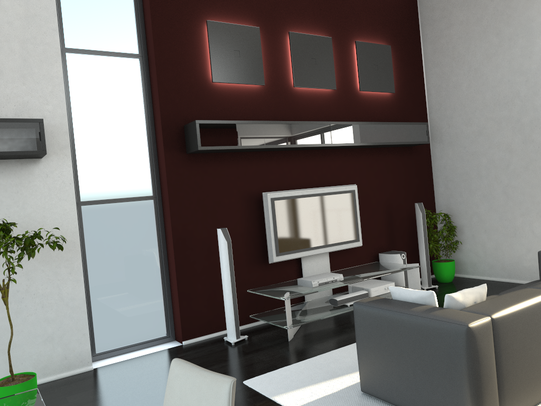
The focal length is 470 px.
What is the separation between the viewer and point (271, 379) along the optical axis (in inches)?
146

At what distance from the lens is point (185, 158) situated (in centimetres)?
497

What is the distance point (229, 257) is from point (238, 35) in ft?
8.28

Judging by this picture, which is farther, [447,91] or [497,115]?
[447,91]

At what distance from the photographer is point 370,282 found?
19.4ft

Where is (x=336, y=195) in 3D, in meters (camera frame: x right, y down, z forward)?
(0.82, -0.10, 5.83)

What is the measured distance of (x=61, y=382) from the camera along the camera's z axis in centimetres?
410

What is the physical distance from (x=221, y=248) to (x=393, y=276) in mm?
2615

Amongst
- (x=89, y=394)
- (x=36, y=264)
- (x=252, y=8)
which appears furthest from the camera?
(x=252, y=8)

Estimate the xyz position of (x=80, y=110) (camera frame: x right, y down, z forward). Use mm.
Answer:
(-1874, -907, 4611)

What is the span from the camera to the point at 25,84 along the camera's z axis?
4.16m

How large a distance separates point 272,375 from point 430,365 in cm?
147

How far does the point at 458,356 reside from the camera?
2569 millimetres

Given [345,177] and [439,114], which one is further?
[439,114]

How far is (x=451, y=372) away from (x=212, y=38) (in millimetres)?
4076

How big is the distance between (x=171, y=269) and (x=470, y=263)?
4331mm

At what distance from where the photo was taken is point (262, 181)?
5.48 m

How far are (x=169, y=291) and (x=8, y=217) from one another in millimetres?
1736

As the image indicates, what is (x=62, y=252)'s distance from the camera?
427 centimetres

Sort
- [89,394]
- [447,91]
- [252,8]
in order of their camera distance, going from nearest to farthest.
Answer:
[89,394], [252,8], [447,91]

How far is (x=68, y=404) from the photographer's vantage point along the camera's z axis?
3.61 m

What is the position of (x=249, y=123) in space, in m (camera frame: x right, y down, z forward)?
(-0.23, -0.86, 5.06)

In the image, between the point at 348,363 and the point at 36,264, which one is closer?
the point at 348,363
